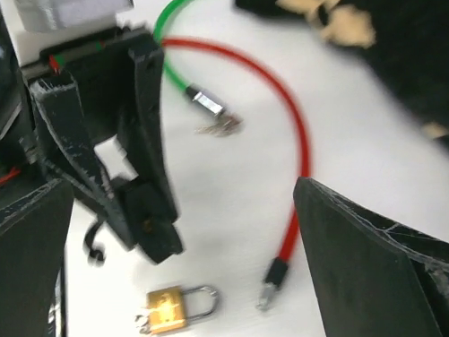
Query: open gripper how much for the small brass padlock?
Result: 3.4 centimetres or so.
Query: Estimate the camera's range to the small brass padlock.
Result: Looks like 35.3 centimetres.
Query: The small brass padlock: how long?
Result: Probably 6.5 centimetres.
